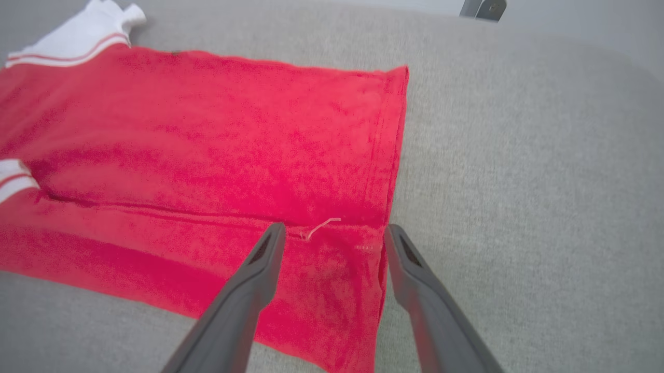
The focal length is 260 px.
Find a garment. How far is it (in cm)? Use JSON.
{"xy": [207, 130], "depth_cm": 22.1}
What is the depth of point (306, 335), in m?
0.162
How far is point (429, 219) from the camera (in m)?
0.194
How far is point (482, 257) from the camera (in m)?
0.183
